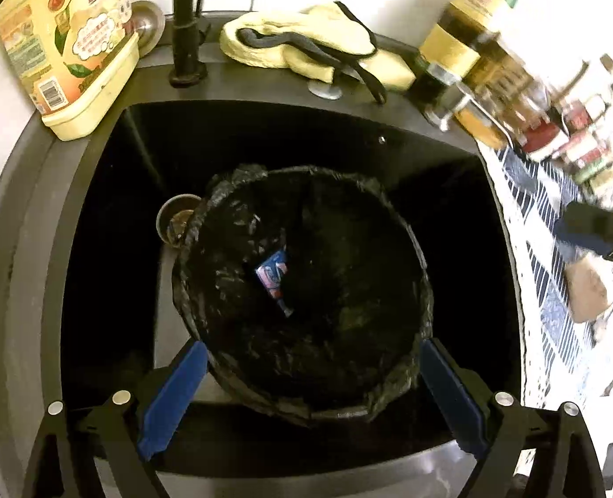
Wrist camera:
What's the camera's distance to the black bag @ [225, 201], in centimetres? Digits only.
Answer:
25.3
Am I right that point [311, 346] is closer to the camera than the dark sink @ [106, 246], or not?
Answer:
No
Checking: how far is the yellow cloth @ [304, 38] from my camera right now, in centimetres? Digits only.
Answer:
21.8
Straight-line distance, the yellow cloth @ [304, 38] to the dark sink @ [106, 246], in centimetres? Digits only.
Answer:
27.6
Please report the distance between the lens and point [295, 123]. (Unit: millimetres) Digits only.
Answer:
251
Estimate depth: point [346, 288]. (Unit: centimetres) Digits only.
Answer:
32.7
